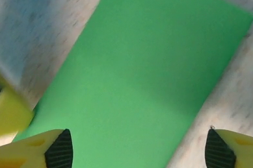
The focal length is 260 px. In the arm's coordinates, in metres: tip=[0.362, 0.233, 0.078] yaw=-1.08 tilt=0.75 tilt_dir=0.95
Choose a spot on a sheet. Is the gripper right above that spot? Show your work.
Sheet: at (147, 84)
Going straight down, the gripper lands at: (181, 125)
Offset right in the image ≈ -0.020 m
Offset up in the image ≈ 0.026 m
Image right, in the arm's axes = (cos(yaw), sin(yaw)) = (cos(-1.08), sin(-1.08)) = (0.471, -0.882)
Image up, in the arm's axes = (-sin(yaw), cos(yaw)) = (0.882, 0.471)
Move = offset right × image right + offset up × image up = -0.020 × (0.471, -0.882) + 0.026 × (0.882, 0.471) = (0.014, 0.030) m
New position = tip + move = (0.362, 0.233) + (0.014, 0.030) = (0.376, 0.263) m
Distance to move = √(0.014² + 0.030²) = 0.033 m
Lined up (within 0.02 m)? 0.033 ≥ 0.02, so no
